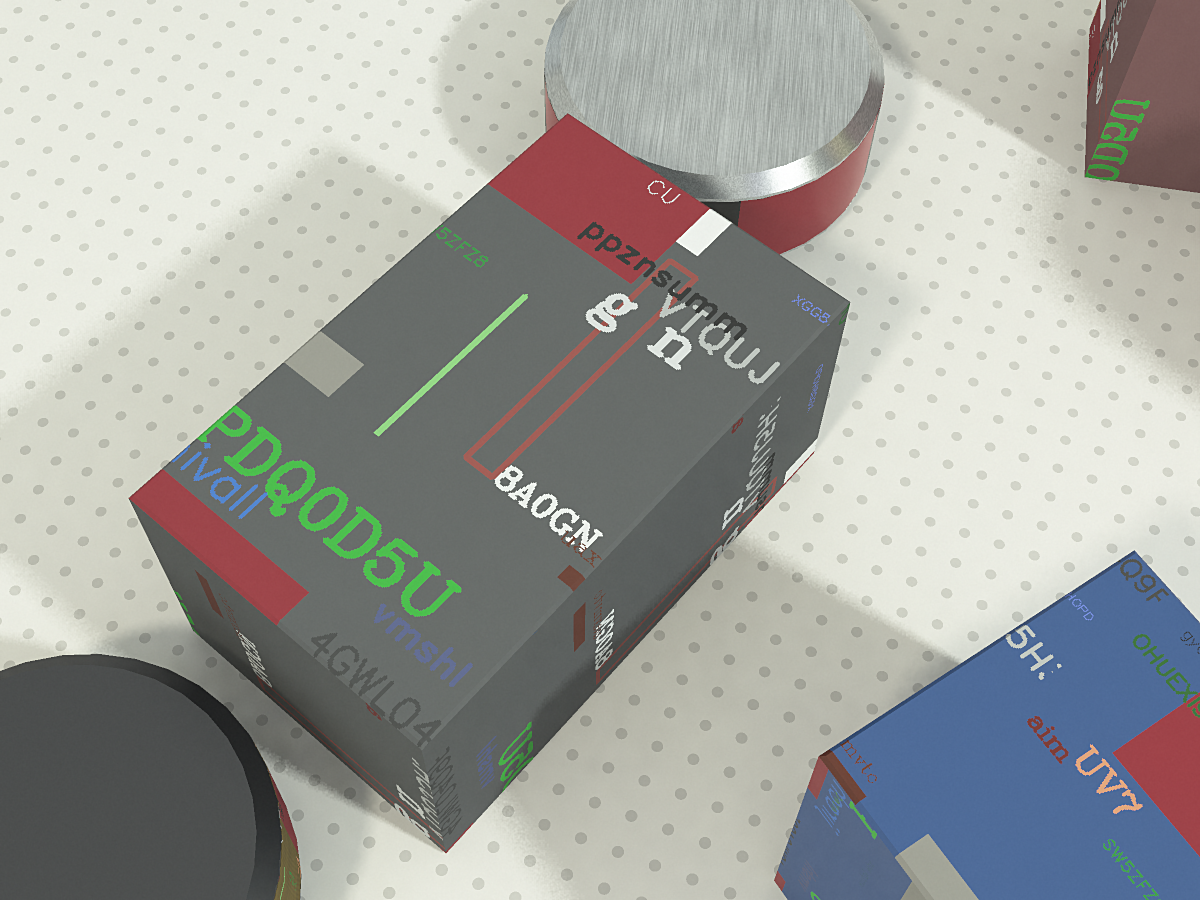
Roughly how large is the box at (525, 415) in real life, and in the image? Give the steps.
Real span ≈ 14.0 cm
Opposite edges: (268, 696), (714, 211)
Span in the image = √((714 − 268)² + (696 − 211)²) = 659 px
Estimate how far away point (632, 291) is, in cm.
34.5
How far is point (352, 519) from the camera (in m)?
0.318
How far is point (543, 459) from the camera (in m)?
0.325
